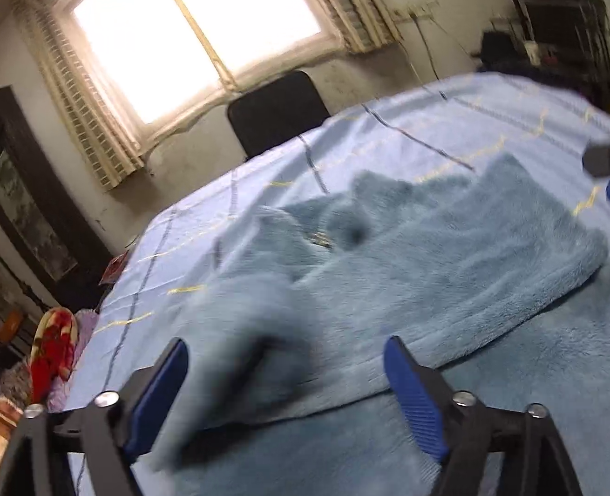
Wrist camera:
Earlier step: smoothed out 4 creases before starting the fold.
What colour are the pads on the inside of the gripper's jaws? The pads are blue.
Where along the depth axis is the red blanket at (54, 353), counting from the camera? Measure in m. 0.844 metres
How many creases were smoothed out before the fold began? 4 creases
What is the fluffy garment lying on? A bed with a patterned sheet
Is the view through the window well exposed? No, it's washed out to white
Estimate how far from the lens the surface at (384, 180) is. Measure in m. 0.264 metres
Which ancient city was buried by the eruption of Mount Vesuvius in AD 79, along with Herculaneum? Pompeii
What's the depth to the fluffy blue-grey garment at (449, 265)? Measure in m. 0.173 metres
